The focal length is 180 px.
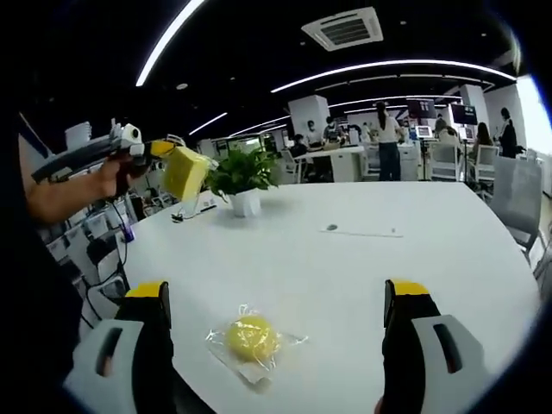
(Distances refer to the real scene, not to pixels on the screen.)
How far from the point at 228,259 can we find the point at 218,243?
0.473 feet

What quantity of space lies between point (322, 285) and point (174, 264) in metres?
0.514

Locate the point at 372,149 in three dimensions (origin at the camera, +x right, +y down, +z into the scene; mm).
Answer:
(1638, -941, 2743)

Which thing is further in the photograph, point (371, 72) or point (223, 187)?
point (371, 72)

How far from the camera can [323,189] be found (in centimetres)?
105.6

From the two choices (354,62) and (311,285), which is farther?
(354,62)

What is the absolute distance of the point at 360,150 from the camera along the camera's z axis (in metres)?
2.882

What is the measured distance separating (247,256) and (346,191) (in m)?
0.638

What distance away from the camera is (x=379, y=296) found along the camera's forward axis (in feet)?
0.928

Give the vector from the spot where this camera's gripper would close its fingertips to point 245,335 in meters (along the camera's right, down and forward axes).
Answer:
(-0.062, 0.155, 0.104)

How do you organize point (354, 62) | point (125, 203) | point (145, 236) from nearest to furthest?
point (145, 236), point (125, 203), point (354, 62)

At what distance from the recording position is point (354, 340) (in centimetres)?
21.4

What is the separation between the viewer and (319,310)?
30.0cm

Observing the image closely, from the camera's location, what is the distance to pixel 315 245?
1.719ft

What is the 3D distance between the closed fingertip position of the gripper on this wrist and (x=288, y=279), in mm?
307

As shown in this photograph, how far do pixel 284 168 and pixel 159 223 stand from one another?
13.258 feet

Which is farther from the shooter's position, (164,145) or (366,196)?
(366,196)

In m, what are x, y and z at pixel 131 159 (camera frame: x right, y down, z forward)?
(-0.315, -0.097, 0.291)

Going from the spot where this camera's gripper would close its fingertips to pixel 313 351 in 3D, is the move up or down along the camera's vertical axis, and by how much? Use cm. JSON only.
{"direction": "down", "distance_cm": 18.1}

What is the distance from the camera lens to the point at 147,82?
2082 mm

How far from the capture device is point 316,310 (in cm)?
30.2

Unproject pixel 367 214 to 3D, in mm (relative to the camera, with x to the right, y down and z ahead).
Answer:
(341, 39, 627)

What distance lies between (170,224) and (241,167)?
0.677m

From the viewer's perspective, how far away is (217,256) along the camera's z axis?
1.890ft

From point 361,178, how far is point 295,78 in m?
2.822

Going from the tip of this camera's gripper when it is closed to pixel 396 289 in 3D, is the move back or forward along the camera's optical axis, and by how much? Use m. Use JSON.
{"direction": "back", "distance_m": 0.048}

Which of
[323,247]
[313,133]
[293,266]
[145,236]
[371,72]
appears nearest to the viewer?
[293,266]
